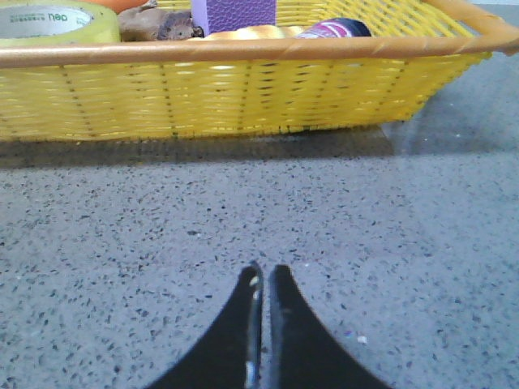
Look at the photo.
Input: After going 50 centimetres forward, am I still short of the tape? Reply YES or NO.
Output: NO
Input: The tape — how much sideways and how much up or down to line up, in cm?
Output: left: 16.3, up: 8.0
